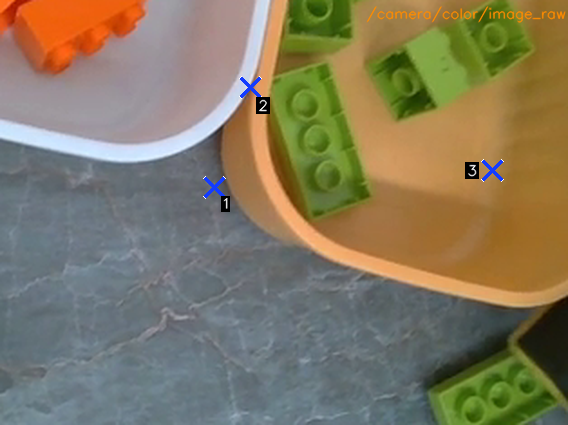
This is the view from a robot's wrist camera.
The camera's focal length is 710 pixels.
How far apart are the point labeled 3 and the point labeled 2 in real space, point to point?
15.4 centimeters
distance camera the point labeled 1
30.7 centimeters
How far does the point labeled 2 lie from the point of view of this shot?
25.0 centimeters
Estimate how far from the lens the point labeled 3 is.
35.7 centimeters
